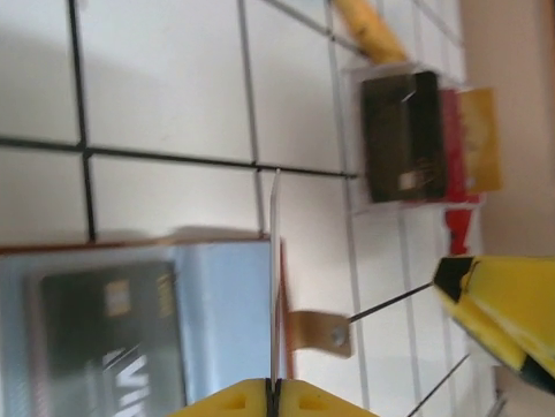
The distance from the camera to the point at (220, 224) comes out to 0.217m.
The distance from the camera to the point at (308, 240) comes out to 0.278m.
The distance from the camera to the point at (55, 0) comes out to 0.162m.
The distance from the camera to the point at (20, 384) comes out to 0.125m.
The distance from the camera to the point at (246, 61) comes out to 0.248m.
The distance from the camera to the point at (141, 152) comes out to 0.184m.
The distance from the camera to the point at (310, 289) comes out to 0.273m.
